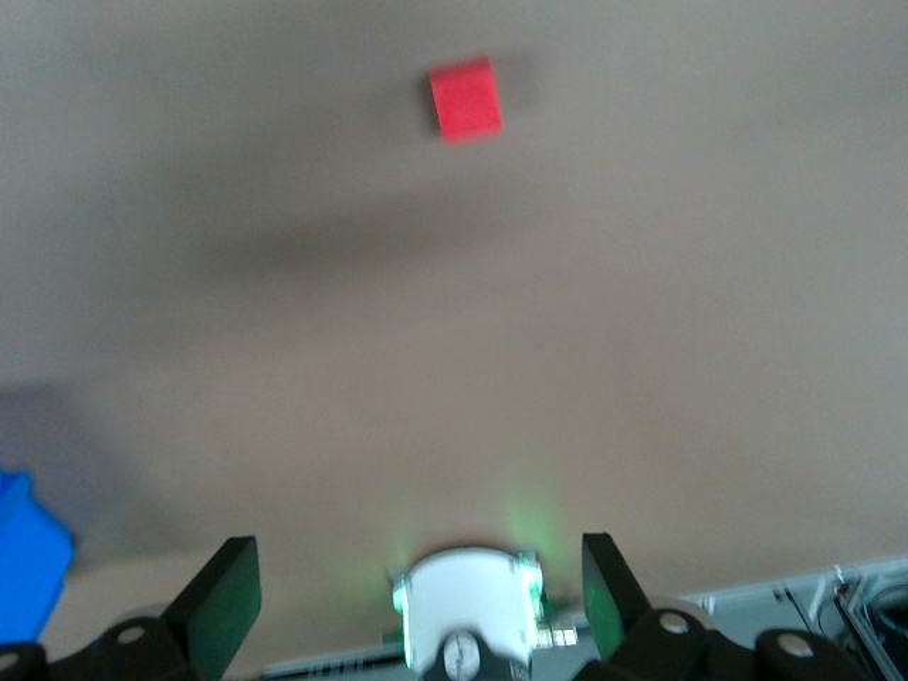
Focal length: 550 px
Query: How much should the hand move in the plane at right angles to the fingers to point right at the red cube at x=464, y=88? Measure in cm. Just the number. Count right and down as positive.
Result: (1.6, -18.5)
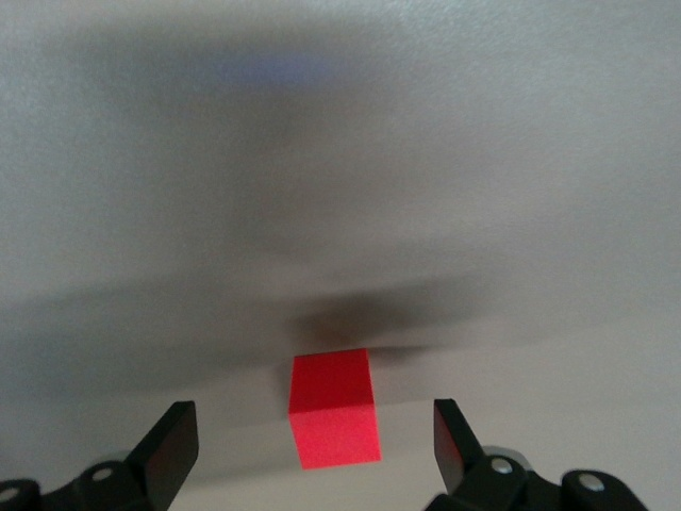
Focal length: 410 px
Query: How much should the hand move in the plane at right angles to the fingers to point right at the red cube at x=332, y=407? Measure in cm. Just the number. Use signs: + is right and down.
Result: (0.6, 0.2)
